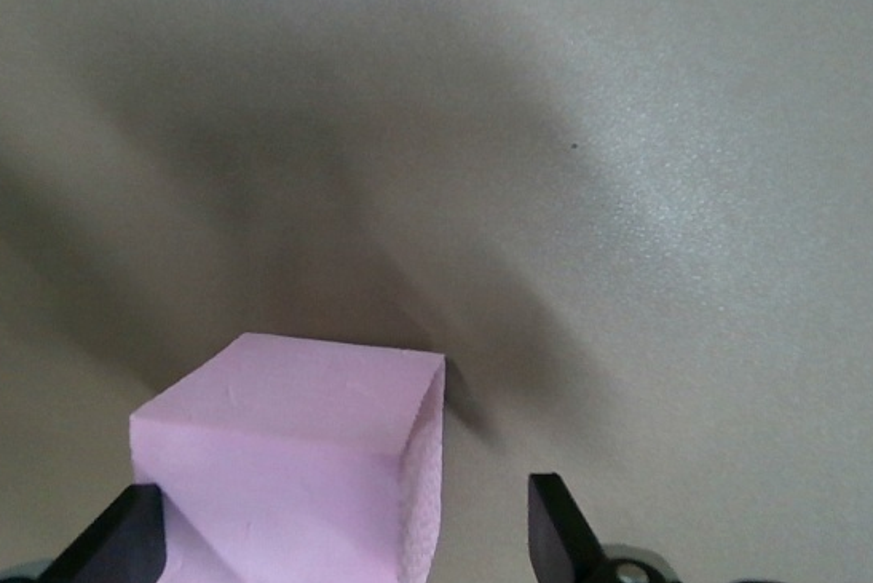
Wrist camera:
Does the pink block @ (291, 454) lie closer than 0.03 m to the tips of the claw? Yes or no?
No.
